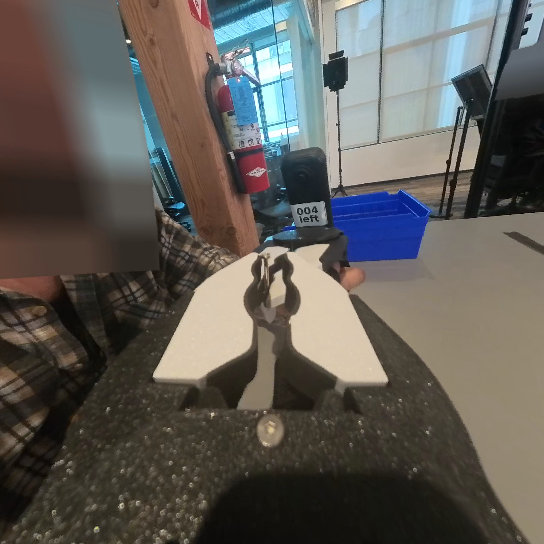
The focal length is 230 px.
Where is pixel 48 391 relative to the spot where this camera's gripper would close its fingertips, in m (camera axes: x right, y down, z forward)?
(-0.244, 0.140, 0.105)

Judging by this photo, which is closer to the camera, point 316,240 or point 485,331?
point 316,240

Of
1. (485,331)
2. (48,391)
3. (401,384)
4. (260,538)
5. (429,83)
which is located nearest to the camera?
(260,538)

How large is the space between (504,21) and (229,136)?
5.460 metres

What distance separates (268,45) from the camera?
12.783 ft

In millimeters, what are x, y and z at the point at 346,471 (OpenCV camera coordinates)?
(14, 38, 43)

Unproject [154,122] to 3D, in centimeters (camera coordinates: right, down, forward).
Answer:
(-180.6, -229.9, 351.8)

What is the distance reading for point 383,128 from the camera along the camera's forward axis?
4.257m

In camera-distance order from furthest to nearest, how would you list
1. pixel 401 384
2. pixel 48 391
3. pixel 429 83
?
pixel 429 83
pixel 48 391
pixel 401 384

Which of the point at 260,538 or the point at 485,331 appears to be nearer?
the point at 260,538

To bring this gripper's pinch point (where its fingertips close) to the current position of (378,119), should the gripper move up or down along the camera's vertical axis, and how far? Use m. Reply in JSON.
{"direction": "up", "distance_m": 2.808}

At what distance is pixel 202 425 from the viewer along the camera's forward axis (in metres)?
0.049

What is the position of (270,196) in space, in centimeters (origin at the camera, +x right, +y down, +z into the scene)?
(-2.3, -92.8, 281.6)

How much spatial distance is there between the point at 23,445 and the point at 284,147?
178.62 inches

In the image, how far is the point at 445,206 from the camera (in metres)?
2.846

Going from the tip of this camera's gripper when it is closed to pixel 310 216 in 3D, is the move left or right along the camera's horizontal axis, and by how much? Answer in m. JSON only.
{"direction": "right", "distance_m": 0.044}

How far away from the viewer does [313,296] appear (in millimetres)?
94

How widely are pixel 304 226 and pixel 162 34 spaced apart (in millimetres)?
711

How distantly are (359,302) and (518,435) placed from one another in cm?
24.5

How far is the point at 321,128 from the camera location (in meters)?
4.185

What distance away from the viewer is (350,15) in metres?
3.657

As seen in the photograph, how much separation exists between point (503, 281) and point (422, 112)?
203.22 inches

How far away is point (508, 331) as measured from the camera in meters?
0.290

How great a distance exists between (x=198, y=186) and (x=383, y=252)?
605 mm

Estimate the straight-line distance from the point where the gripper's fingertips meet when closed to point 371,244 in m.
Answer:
0.396

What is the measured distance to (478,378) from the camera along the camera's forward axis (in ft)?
0.804

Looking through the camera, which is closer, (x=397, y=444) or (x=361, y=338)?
(x=397, y=444)
